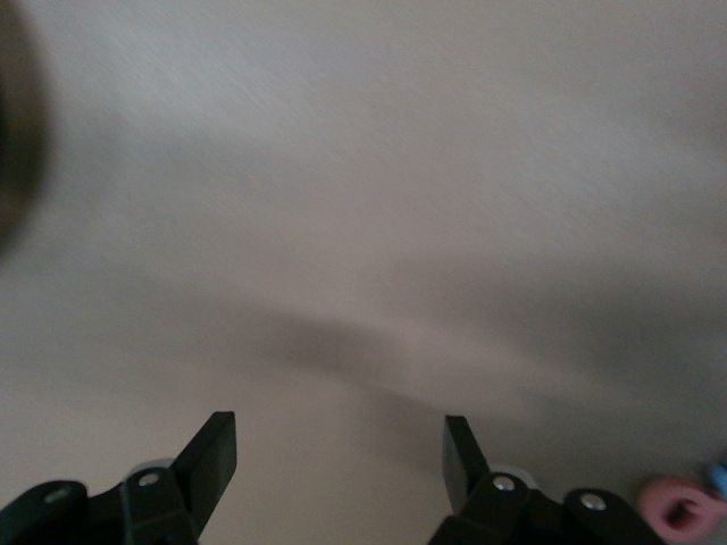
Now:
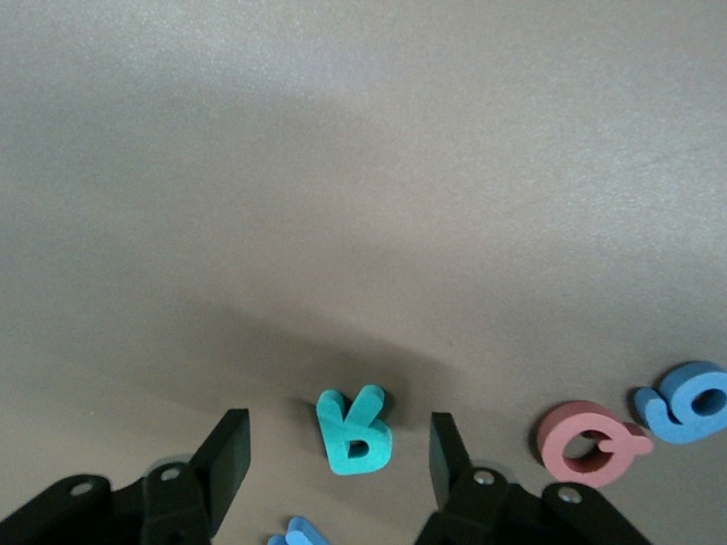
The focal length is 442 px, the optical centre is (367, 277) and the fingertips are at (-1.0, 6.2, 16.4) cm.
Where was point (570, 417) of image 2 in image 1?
[665, 488]
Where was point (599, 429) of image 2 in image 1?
[687, 497]
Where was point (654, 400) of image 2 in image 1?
[722, 474]
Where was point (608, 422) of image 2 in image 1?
[693, 492]
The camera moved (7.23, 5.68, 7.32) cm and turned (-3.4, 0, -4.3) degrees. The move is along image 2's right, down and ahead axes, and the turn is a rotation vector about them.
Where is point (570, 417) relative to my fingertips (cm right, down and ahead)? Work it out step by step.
Match in image 1: (665, 488)
Lens distortion: small
With the camera's turn undone = (665, 488) rotated by (3.4, 0, 4.3) degrees = (642, 478)
Disparity in x = 642 − 570 = 72 px
Pixels from centre = 642 − 367 = 275 px
Depth = (focal length × move right − pixels from centre × move ahead) / disparity = (442 × 7.23 − 275 × 7.32) / 72 = (3195.66 − 2013) / 72 = 1182.66 / 72 = 16.4 cm
Right of the camera = (x − centre x) × depth / focal length = (570 − 367) × 16.4 / 442 = 7.5 cm
Down from the camera = (y − centre y) × depth / focal length = (417 − 277) × 16.4 / 442 = 5.2 cm
From the fingertips = (right, down, depth) − fingertips = (7.5, 5.2, 16.4) − (-1.0, 6.2, 16.4) = (8.5, -1.0, 0.0) cm
Is that point where the fingertips would close? no
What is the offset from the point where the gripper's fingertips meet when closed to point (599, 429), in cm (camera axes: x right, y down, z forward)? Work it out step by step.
Match in image 1: (687, 497)
Lens distortion: small
With the camera's turn undone = (687, 497) rotated by (3.4, 0, 4.3) degrees = (662, 488)
Disparity in x = 662 − 599 = 63 px
Pixels from centre = 662 − 367 = 295 px
Depth = (focal length × move right − pixels from centre × move ahead) / disparity = (442 × 7.23 − 295 × 7.32) / 63 = (3195.66 − 2159.4) / 63 = 1036.26 / 63 = 16.4 cm
Right of the camera ≈ 8.7 cm
Down from the camera ≈ 5.8 cm
From the fingertips = (right, down, depth) − fingertips = (8.7, 5.8, 16.4) − (-1.0, 6.2, 16.4) = (9.7, -0.4, 0.0) cm
Is that point where the fingertips would close? no
